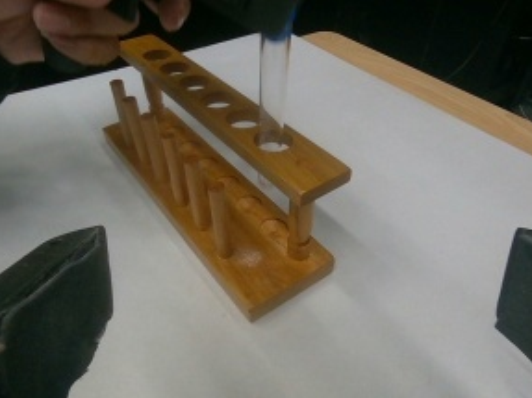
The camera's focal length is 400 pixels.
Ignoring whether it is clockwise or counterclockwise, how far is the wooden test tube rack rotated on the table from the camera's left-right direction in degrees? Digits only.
54
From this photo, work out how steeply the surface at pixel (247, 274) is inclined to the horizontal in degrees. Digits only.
1
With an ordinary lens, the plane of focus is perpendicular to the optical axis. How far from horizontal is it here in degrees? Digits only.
49
